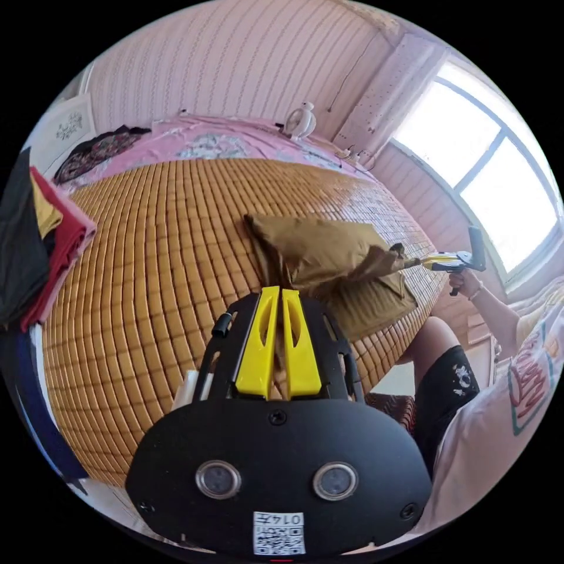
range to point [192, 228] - 0.317 metres
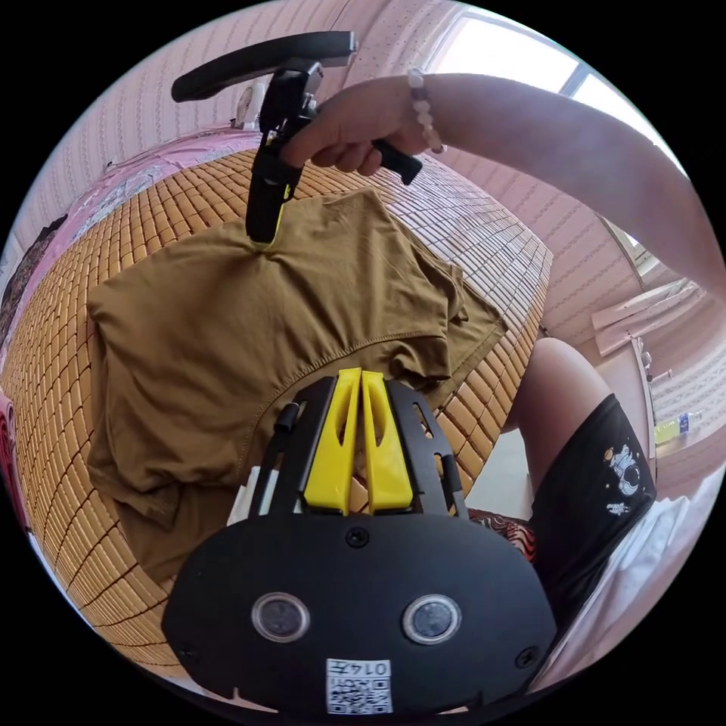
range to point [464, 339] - 0.242 metres
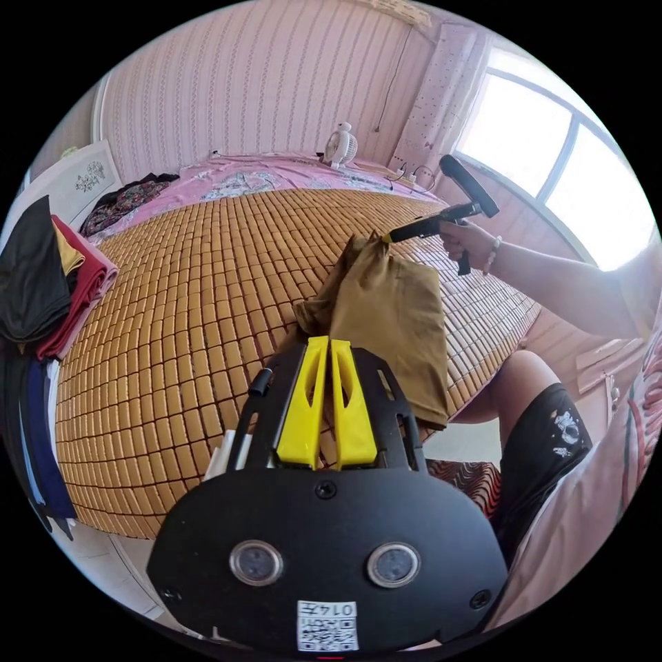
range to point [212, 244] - 0.382 metres
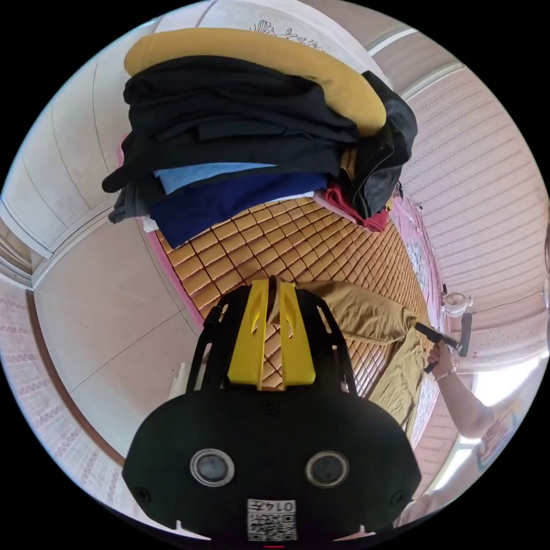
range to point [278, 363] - 0.254 metres
